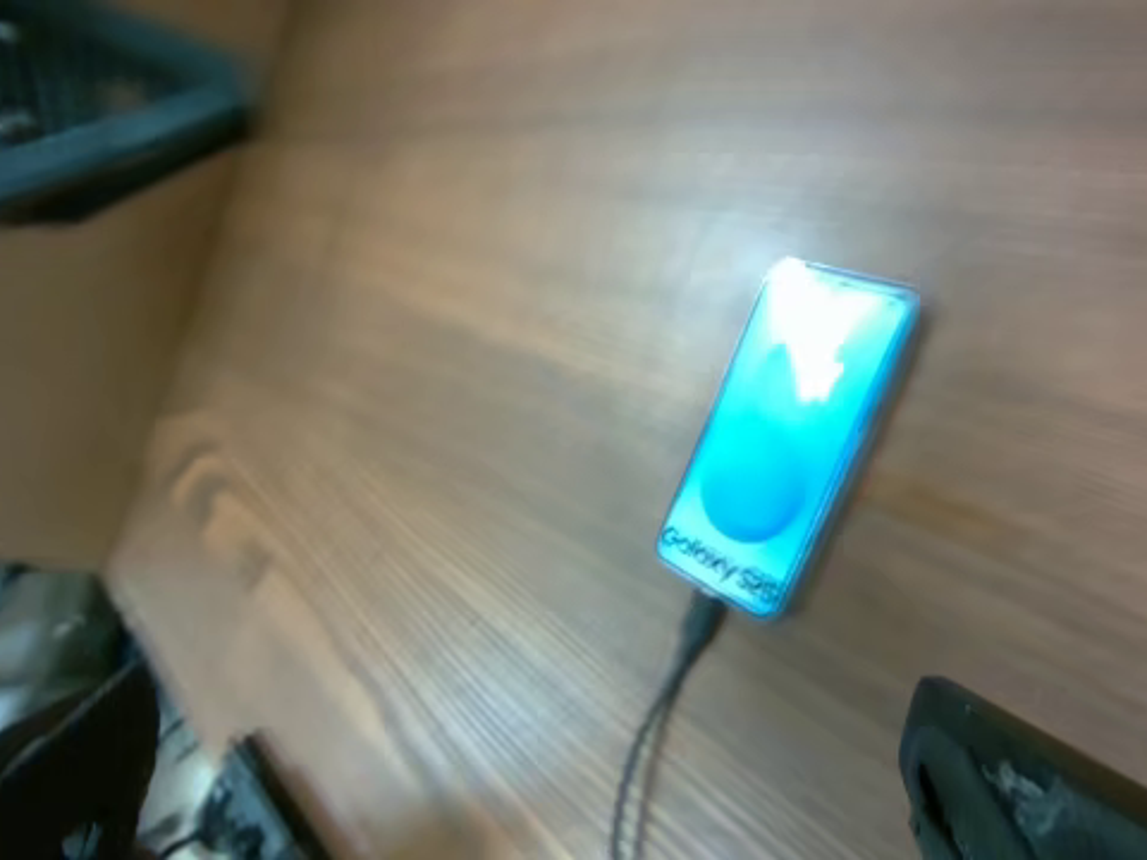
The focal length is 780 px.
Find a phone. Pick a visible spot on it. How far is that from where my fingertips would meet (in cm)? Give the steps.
Where the fingertips would meet: at (528, 712), depth ≈ 9.5 cm
Phone: at (820, 354), depth ≈ 32.9 cm
Ahead = object depth − fingertip depth = 32.9 − 9.5 = 23.4 cm
Right of the fingertips ≈ 12.4 cm
Down from the fingertips ≈ -6.6 cm
Distance = √(ahead² + right² + down²) = √(23.4² + 12.4² + (-6.6)²) = 27.3 cm
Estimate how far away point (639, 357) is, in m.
0.40
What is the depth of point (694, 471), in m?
0.36
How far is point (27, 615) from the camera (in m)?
2.10
